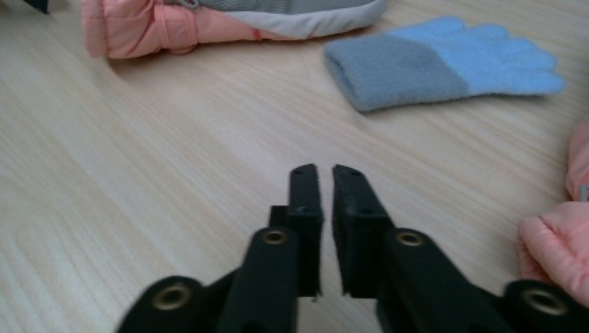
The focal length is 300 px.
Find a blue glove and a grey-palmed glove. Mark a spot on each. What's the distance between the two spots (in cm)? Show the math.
Blue glove: at (445, 64), depth ≈ 17.9 cm
Grey-palmed glove: at (229, 21), depth ≈ 18.5 cm
Offset across the image ≈ 13.3 cm
Depth offset = 18.5 - 17.9 = 0.6 cm
Distance = sqrt(offset across the image^2 + depth offset^2) = sqrt(13.3^2 + 0.6^2) = 13.3 cm
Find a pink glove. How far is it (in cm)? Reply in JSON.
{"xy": [559, 246], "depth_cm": 11.1}
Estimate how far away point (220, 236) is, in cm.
13.8
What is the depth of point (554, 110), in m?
0.175
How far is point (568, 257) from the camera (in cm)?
10.7
